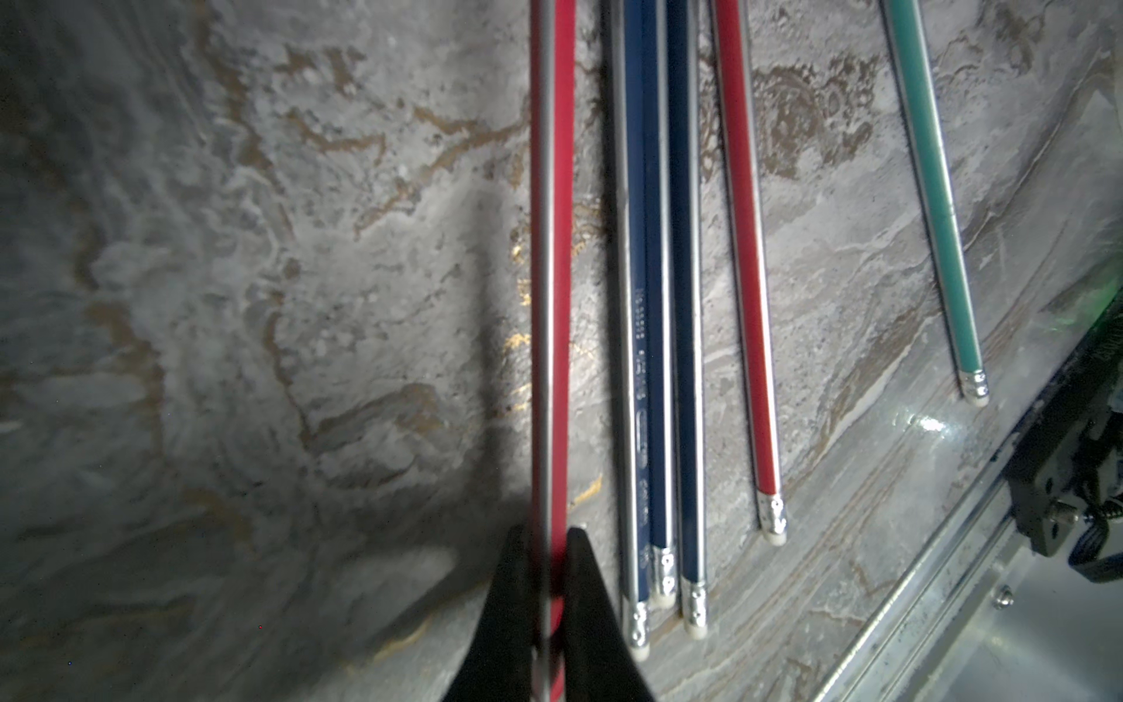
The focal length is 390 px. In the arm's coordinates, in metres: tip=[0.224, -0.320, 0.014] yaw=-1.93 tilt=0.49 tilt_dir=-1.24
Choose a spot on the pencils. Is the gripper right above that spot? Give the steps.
Pencils: pixel (681, 304)
Going straight down, the gripper lands at: (553, 554)
Gap right in the picture ≈ 0.035 m
Gap up in the picture ≈ 0.055 m
Picture right, in the arm's axes = (cos(yaw), sin(yaw)) = (cos(-1.93), sin(-1.93)) = (-0.352, -0.936)
Picture up, in the arm's axes = (-sin(yaw), cos(yaw)) = (0.936, -0.352)
Move = gap right * picture right + gap up * picture up = 0.035 * (-0.352, -0.936) + 0.055 * (0.936, -0.352) = (0.039, -0.052) m
New position = tip + move = (0.224, -0.320) + (0.039, -0.052) = (0.263, -0.372) m
Distance to move = sqrt(0.039^2 + (-0.052)^2) = 0.065 m
Lined up (within 0.02 m)? 0.065 >= 0.02, so no
